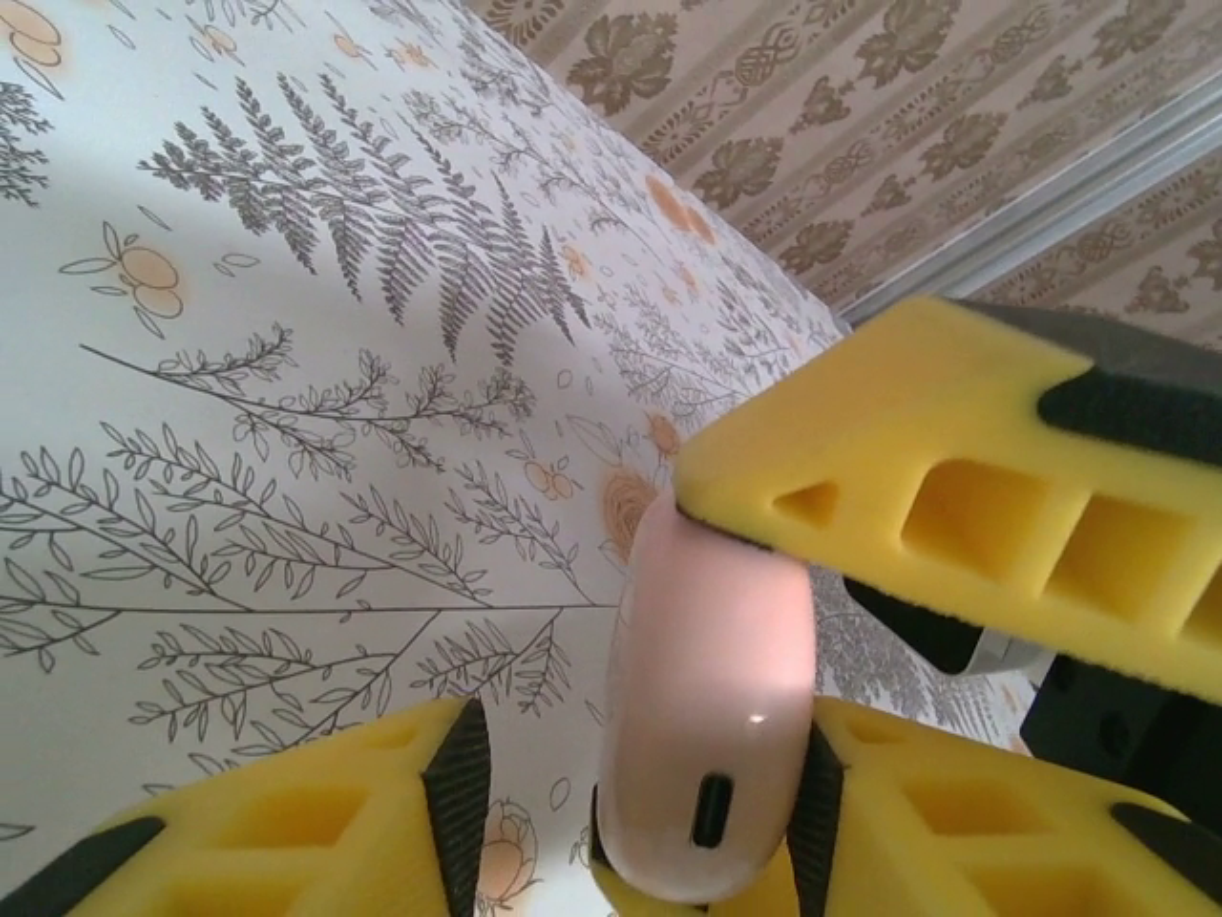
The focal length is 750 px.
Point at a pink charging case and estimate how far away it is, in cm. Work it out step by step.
Pixel: (711, 677)
Edges: (608, 687), (809, 720)
Apparent size = sqrt((809 - 608)^2 + (720 - 687)^2) = 204 px
Real size: about 2.1 cm
Distance = focal length * real size / apparent size = 750 * 2.1 / 204 = 7.7 cm
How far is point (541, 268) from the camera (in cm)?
27.6
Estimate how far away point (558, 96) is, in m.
0.386
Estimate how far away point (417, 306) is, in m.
0.207
